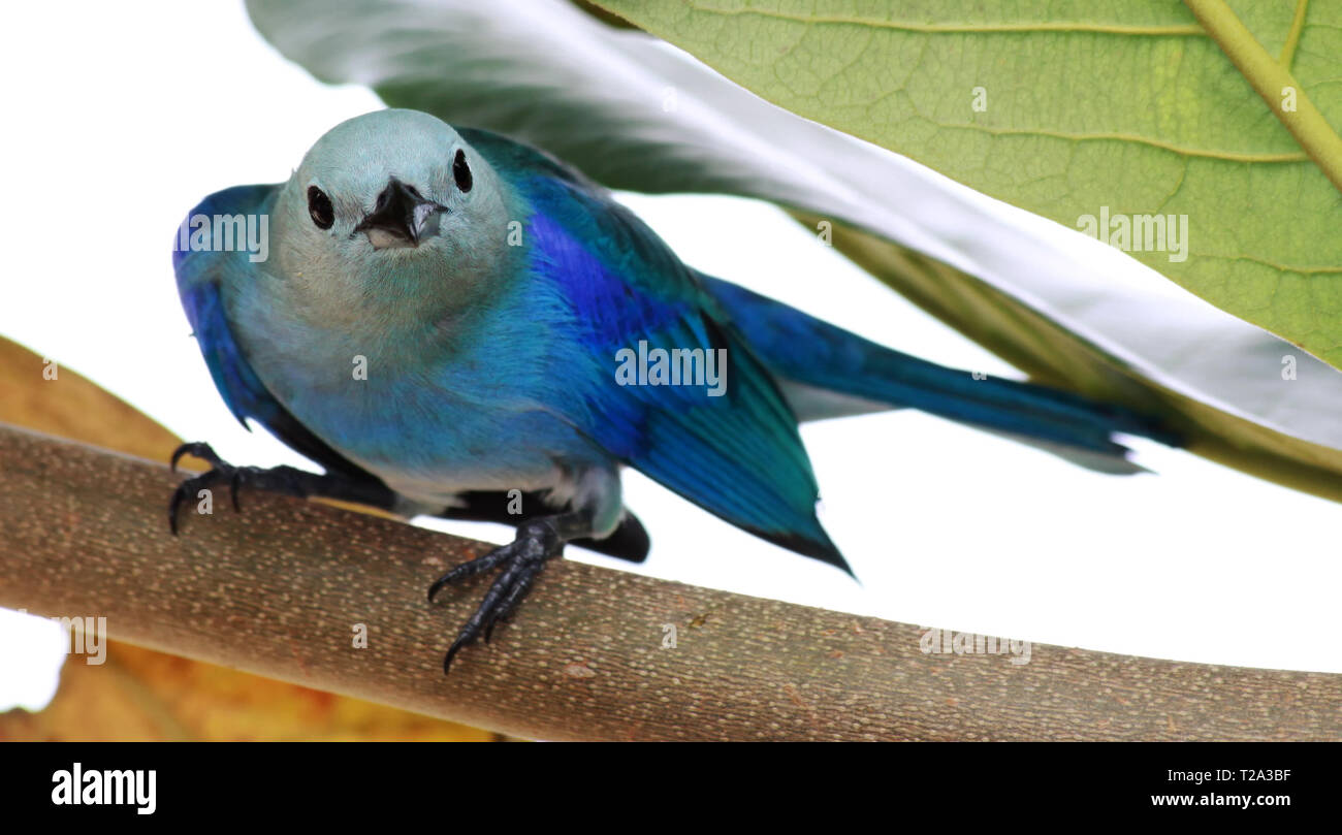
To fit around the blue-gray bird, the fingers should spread 2.3 inches.
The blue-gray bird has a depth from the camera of 8.2 inches.
